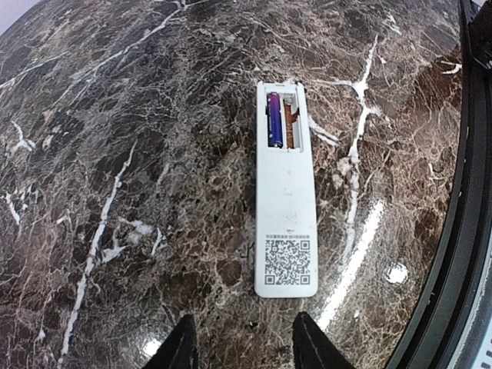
For my lab report, what is the width of the QR label located at x=287, y=257? Answer: Roughly 2.5 centimetres
Which is further into the scene, the QR label located at x=287, y=257 or the purple-toned battery located at x=275, y=140? Answer: The purple-toned battery
The QR label located at x=287, y=257 from the purple-toned battery located at x=275, y=140, distance? Answer: Roughly 7.4 centimetres
